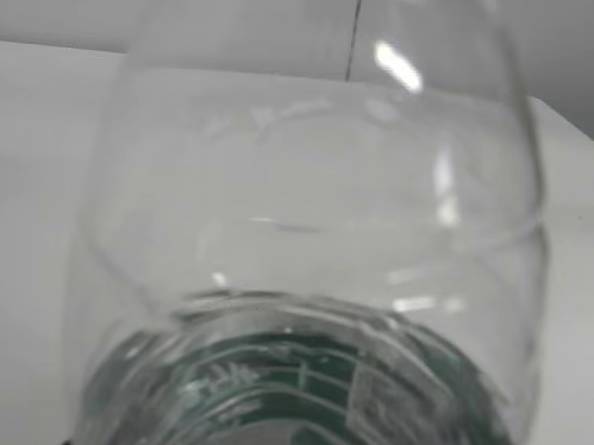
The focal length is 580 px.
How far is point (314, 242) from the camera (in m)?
0.33
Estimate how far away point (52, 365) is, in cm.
22.6
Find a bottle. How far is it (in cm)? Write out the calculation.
Pixel: (304, 290)
Edge pixels: (75, 278), (544, 278)
Size in pixels = 544 - 75 = 469 px
Physical size ≈ 24.2 cm
Distance from the camera = focal length × physical size / size in pixels = 580 × 24.2 / 469 = 29.9 cm
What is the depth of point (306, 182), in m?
0.40
